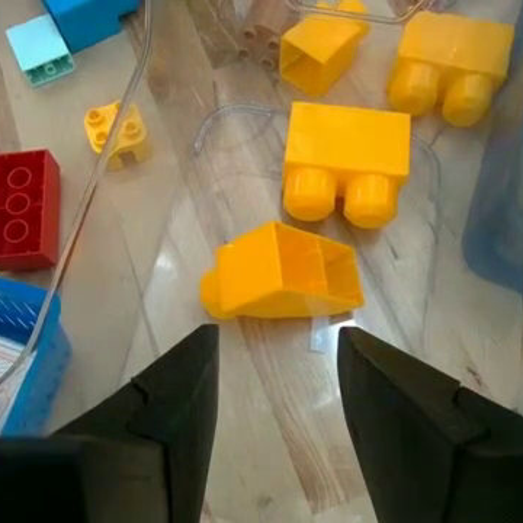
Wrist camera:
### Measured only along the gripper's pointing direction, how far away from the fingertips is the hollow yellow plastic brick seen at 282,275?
Looks like 8.7 cm.

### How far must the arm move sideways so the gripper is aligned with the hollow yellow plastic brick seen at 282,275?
Looks like 0.9 cm to the right.

